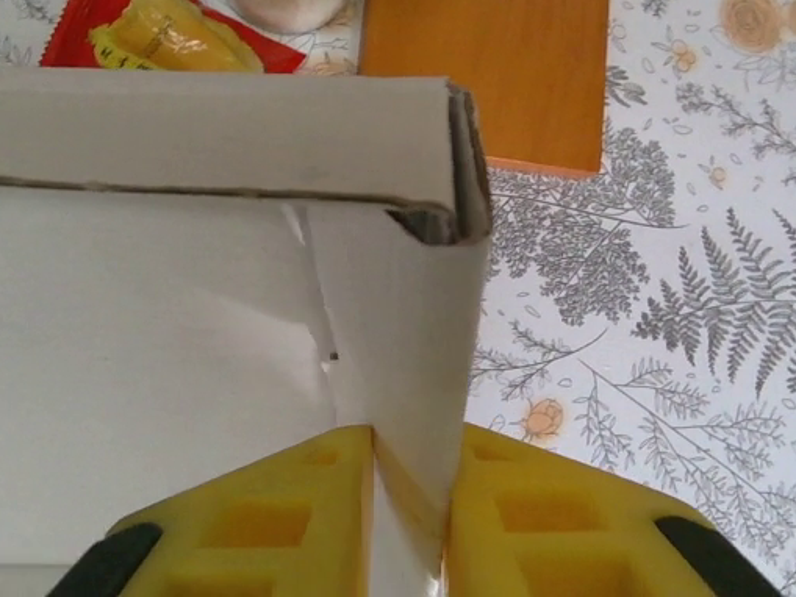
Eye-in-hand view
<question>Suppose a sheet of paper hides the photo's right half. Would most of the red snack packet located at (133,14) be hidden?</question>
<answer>no</answer>
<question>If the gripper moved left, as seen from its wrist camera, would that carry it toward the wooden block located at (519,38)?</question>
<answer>no</answer>
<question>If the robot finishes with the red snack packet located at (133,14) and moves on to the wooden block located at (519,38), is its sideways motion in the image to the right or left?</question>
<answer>right</answer>
